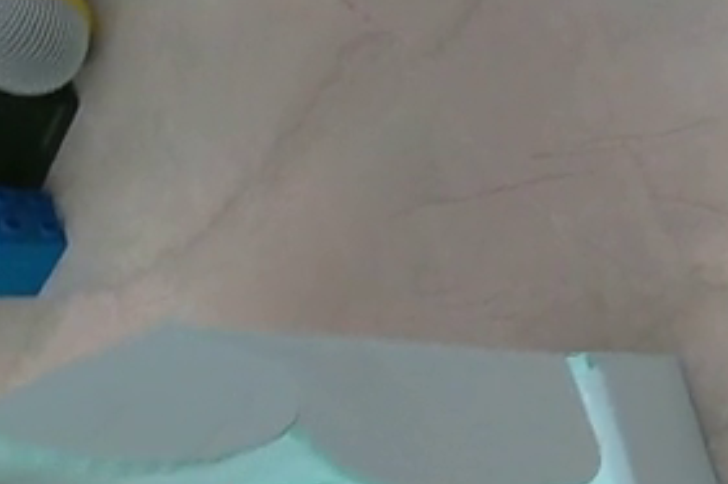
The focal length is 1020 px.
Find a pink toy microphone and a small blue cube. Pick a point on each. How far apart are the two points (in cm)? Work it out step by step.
Pink toy microphone: at (22, 19), depth ~ 39.3 cm
Small blue cube: at (9, 239), depth ~ 42.9 cm
Gap in the image plane ~ 8.5 cm
Depth gap = 42.9 - 39.3 = 3.6 cm
Total distance = sqrt(gap in the image plane**2 + depth gap**2) = sqrt(8.5**2 + 3.6**2) = 9.2 cm
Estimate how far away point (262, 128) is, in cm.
35.8
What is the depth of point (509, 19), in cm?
28.8
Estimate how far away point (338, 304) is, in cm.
33.8
